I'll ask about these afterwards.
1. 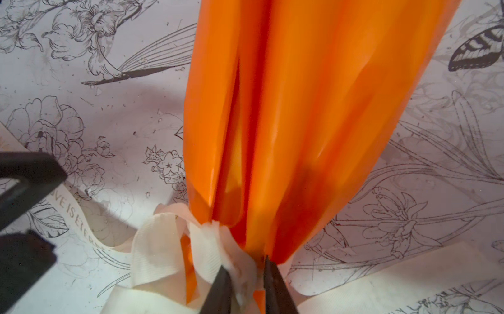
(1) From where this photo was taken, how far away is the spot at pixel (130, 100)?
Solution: 19.6 cm
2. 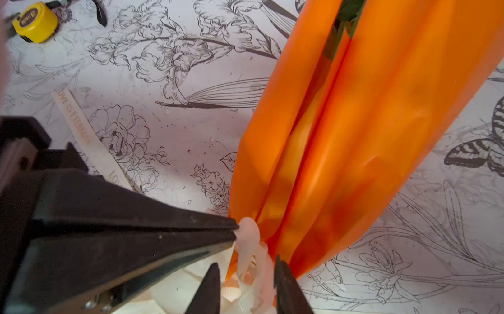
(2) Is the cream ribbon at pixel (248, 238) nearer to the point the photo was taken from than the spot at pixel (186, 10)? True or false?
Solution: true
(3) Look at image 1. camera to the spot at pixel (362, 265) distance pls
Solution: 15.1 cm
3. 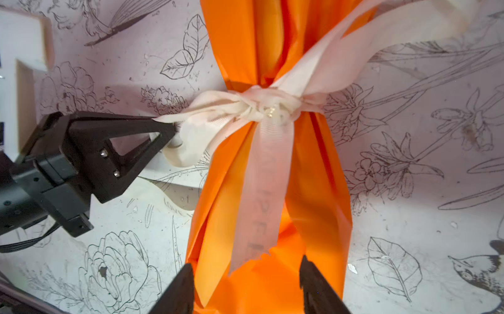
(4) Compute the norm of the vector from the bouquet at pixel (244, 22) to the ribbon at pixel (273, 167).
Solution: 7.7 cm
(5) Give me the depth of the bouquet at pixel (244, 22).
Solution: 11.7 cm
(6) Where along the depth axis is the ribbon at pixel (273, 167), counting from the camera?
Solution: 11.7 cm
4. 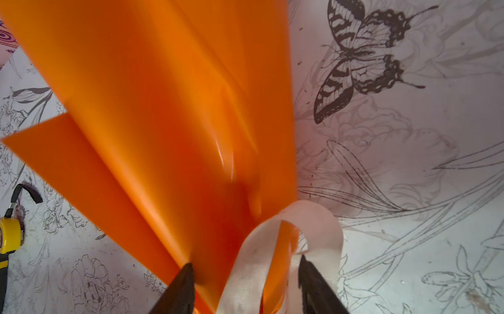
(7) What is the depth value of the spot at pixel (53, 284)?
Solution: 33.6 cm
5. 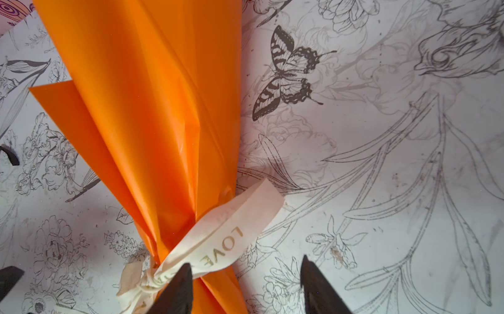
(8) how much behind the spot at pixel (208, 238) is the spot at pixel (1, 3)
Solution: 28.1 cm
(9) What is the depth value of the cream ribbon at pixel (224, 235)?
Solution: 14.9 cm
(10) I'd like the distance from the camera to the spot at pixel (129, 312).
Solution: 16.1 cm
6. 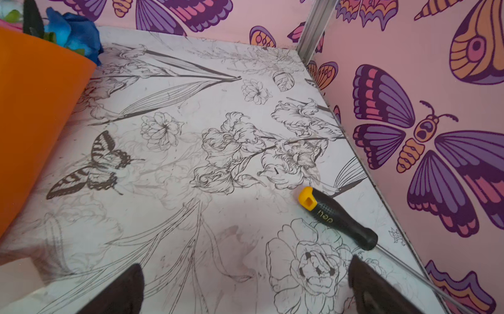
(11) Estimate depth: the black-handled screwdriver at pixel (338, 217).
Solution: 23.8 cm
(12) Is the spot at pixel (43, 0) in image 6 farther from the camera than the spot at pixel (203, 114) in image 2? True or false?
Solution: true
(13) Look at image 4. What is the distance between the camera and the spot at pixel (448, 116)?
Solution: 12.8 cm
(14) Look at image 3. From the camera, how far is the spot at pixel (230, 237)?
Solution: 13.5 cm
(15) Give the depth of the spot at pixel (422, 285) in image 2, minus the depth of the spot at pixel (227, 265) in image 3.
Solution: 4.7 cm
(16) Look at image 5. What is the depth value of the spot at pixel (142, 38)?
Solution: 14.1 cm
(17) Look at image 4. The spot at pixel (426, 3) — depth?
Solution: 13.2 cm
